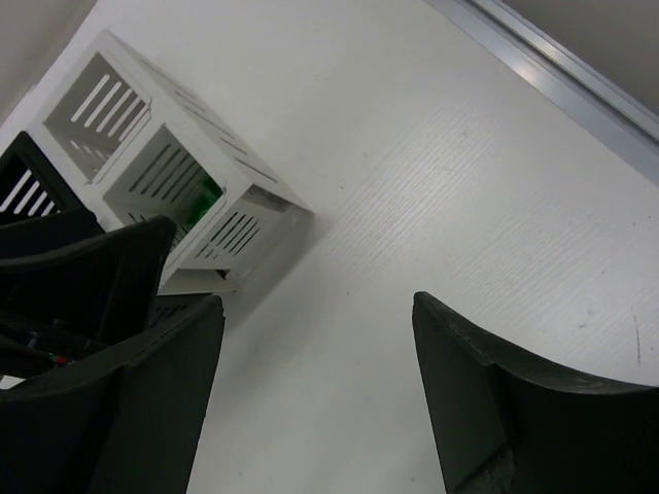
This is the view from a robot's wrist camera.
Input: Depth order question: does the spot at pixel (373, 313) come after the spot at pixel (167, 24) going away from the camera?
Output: nope
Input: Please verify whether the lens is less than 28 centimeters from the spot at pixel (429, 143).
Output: nope
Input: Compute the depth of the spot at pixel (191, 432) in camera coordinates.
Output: approx. 11.4 centimeters
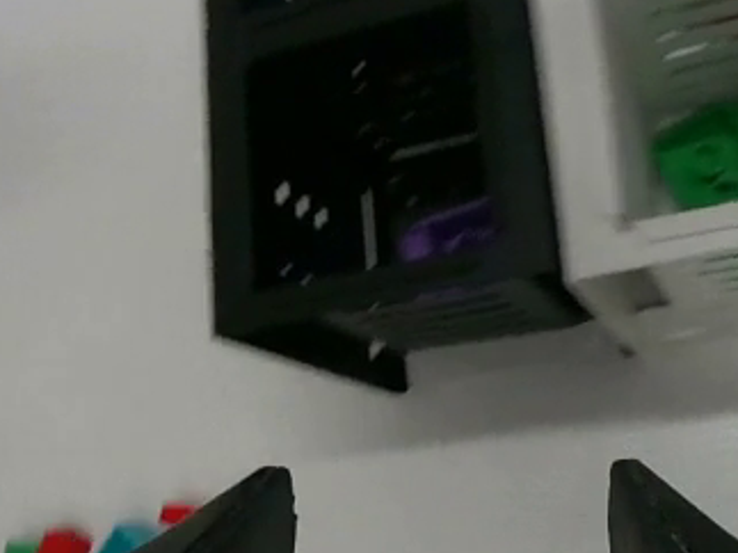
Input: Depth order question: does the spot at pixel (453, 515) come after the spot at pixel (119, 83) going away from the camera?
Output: nope
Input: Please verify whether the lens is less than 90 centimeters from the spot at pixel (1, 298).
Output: yep
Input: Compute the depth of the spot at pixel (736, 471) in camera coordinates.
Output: approx. 31.5 centimeters
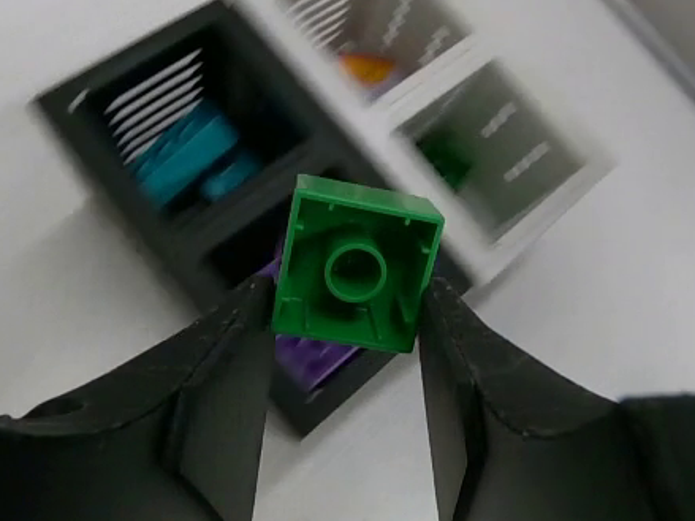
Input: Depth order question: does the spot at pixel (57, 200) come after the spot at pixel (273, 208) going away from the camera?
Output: yep
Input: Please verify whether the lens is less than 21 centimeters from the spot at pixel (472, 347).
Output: yep
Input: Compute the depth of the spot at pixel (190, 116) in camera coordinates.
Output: approx. 35.5 centimeters
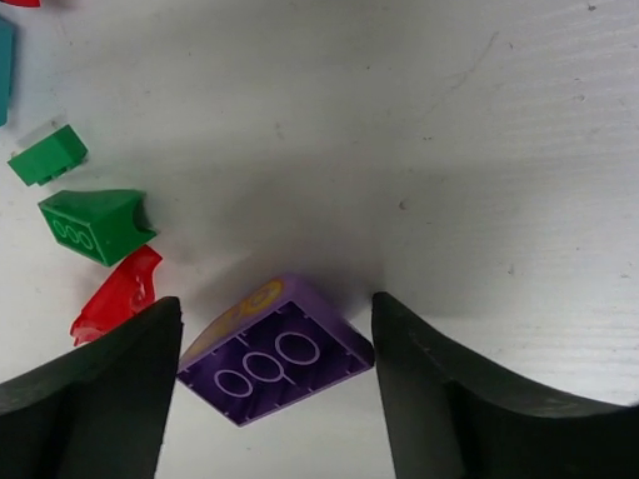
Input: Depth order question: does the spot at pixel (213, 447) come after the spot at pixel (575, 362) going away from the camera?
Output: yep
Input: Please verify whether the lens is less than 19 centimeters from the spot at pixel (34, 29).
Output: yep
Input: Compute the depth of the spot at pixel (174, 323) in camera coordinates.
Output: approx. 13.3 centimeters
